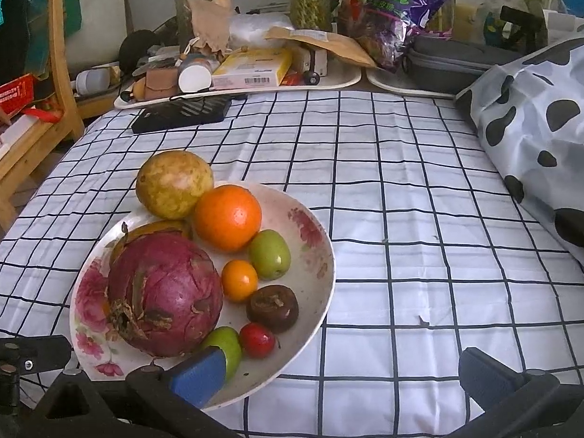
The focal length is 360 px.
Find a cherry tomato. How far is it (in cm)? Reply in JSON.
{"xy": [258, 339], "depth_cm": 20.1}
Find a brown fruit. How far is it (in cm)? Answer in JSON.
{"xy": [272, 307], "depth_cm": 21.6}
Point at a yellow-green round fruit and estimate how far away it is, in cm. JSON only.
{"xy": [175, 184], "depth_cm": 23.5}
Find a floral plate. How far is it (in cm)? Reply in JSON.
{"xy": [320, 275], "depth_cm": 23.9}
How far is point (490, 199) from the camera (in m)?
0.331
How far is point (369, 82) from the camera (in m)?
0.501
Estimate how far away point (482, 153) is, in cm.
38.4
